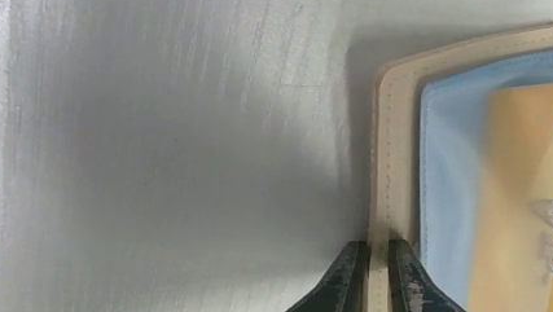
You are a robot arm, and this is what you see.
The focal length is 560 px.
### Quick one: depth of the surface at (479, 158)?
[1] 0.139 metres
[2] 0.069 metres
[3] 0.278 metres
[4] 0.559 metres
[1]

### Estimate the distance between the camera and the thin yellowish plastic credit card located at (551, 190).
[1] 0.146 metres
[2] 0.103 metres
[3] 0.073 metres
[1]

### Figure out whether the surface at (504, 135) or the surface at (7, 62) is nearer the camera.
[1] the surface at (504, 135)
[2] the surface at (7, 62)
[2]

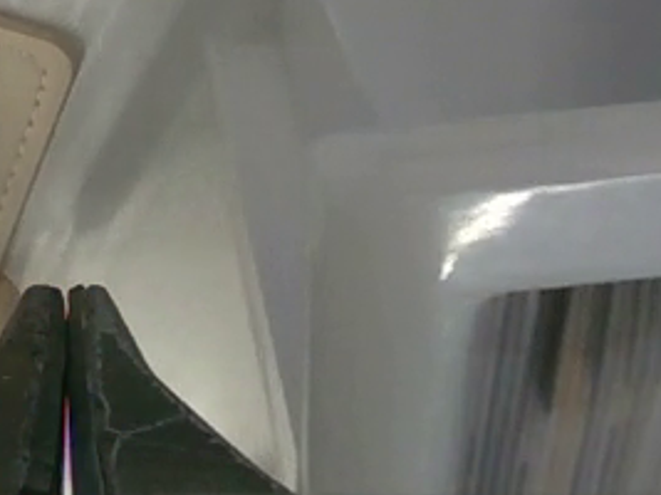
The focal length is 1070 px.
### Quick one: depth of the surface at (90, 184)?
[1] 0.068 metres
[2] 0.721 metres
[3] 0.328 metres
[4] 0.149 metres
[4]

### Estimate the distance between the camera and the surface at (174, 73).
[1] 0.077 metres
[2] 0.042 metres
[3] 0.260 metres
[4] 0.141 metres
[4]

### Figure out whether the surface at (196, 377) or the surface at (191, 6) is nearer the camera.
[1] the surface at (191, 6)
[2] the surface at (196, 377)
[1]

